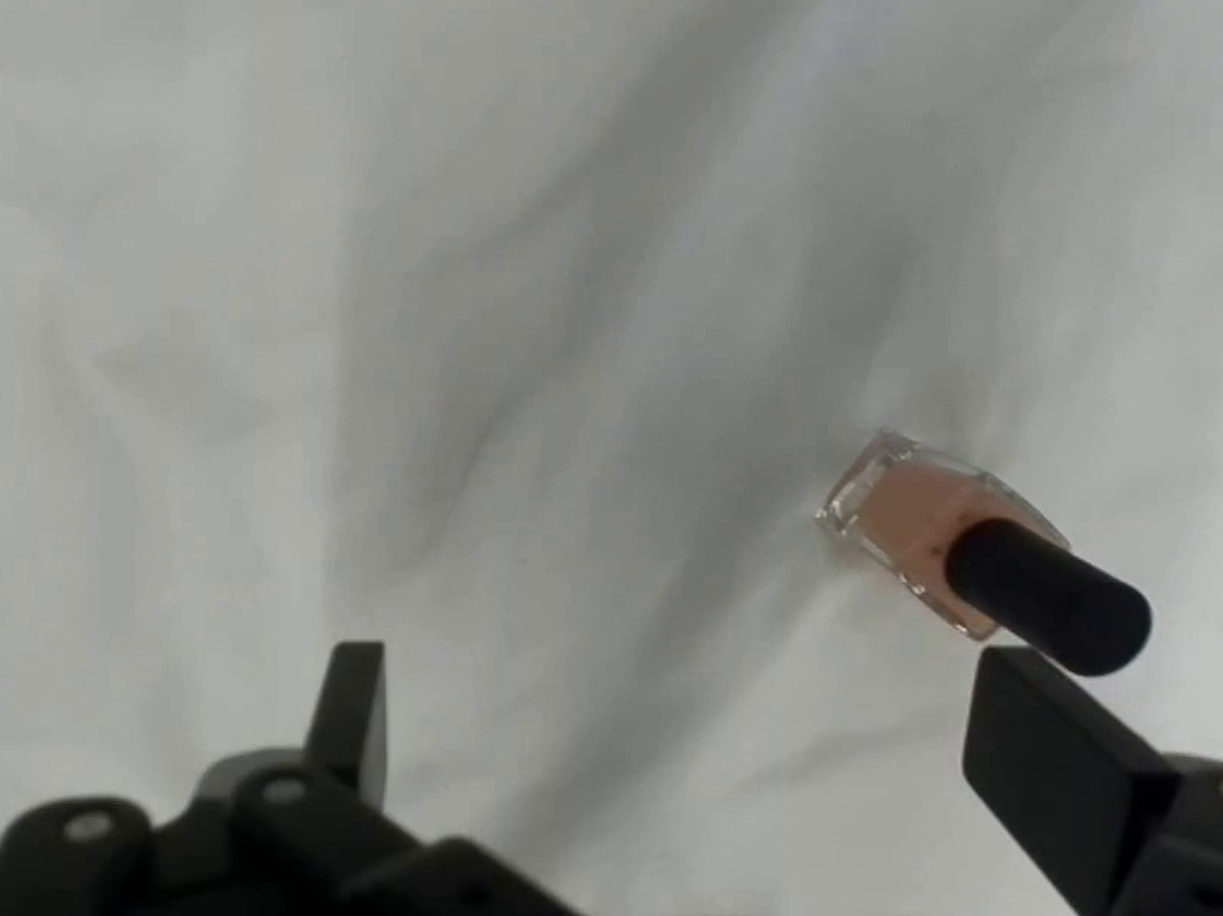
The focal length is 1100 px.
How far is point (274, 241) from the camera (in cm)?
22.6
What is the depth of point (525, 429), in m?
0.243
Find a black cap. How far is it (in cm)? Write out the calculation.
Position in the image: (1077, 614)
Opposite edges: (958, 537), (1138, 653)
Size in pixels = sqrt((1138 - 958)^2 + (653 - 537)^2) = 214 px
Actual size ≈ 3.8 cm
Distance from the camera = focal length * actual size / size in pixels = 1100 * 3.8 / 214 = 19.5 cm
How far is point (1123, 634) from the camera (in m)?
0.187
